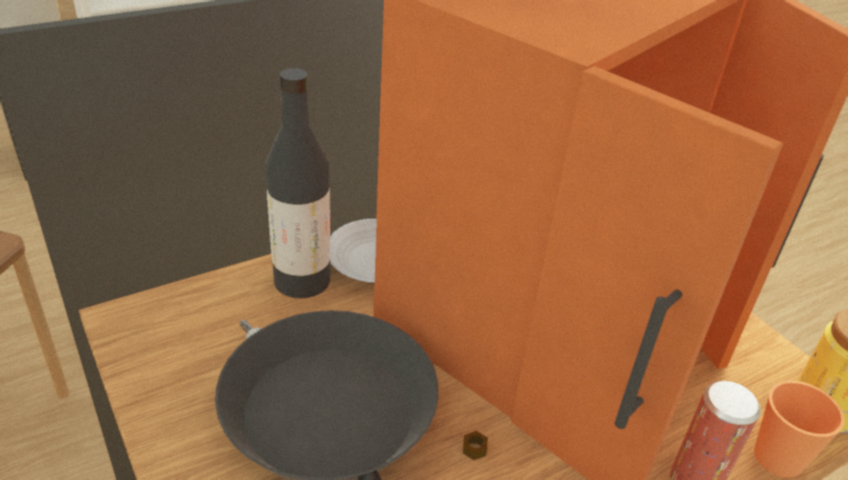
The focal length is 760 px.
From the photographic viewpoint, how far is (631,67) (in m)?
0.93

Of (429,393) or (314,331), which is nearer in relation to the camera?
(429,393)

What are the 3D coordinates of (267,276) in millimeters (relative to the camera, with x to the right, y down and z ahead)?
(-212, 49, 1030)

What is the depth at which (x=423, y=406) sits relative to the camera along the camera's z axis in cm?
83.8

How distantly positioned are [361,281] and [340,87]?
16.10 inches

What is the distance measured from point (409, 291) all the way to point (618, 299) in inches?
11.53

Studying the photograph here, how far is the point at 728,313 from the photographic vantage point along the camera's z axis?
909 mm

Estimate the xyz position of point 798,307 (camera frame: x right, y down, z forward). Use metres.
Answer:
(1.112, 0.201, 2.259)

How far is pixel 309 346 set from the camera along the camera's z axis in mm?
917

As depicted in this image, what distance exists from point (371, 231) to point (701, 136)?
624 millimetres

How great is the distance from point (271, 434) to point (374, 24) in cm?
71.9

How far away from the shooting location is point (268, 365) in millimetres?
890

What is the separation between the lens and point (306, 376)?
888 mm

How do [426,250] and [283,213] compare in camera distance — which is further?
[283,213]

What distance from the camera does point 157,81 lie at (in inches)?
43.97

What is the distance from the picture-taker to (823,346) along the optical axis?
84.6 cm

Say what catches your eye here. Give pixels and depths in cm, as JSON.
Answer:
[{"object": "cup", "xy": [788, 441], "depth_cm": 78.5}, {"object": "bottle", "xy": [298, 197], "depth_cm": 90.2}]

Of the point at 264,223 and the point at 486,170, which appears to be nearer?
the point at 486,170
